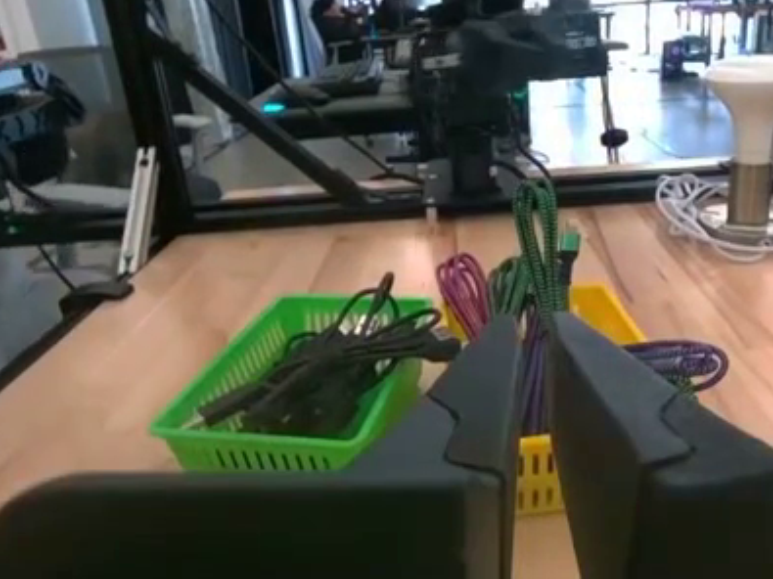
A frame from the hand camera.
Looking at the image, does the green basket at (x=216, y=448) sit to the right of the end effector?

No

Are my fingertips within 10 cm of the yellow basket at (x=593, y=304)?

No

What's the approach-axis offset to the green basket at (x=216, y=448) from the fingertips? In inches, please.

5.9

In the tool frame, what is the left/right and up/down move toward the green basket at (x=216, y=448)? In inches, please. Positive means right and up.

(-5.3, -5.8)

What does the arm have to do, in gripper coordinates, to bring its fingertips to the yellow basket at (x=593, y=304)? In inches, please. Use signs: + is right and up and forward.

(2.6, -5.2, 10.8)

